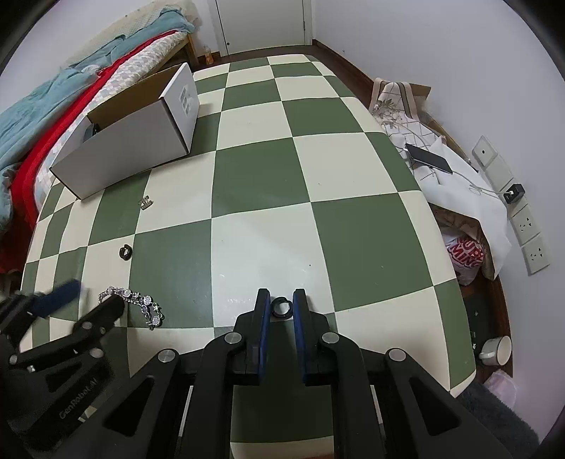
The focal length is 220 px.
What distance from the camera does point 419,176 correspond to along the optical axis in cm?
47.6

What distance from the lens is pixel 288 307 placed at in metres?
0.13

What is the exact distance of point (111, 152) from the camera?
15.6 cm

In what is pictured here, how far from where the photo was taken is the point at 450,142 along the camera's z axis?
526 millimetres

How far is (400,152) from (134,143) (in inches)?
23.90

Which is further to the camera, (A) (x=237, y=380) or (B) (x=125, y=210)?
(B) (x=125, y=210)

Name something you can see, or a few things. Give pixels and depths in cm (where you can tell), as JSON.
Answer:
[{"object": "open white cardboard box", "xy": [134, 141], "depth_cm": 15.7}, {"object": "black ring", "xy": [281, 307]}, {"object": "bracelet", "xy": [141, 304]}, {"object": "small silver earring", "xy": [146, 202], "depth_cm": 17.2}, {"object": "phone", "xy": [429, 159], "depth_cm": 47.6}, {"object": "white cup", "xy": [496, 350]}]

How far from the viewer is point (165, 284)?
0.453 feet

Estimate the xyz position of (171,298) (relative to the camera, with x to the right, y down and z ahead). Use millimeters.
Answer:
(-76, 40, 133)

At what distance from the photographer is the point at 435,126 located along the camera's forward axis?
563 millimetres

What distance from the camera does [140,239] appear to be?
0.511 feet

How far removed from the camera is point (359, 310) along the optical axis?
12.2 cm

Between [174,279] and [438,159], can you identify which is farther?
[438,159]

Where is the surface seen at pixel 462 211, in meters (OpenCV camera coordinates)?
(0.395, -0.062, 0.351)

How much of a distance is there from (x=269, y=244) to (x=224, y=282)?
0.128 feet

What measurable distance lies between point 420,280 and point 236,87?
0.32m

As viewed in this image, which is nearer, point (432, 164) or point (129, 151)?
point (129, 151)

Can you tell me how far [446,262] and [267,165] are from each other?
16.4 cm
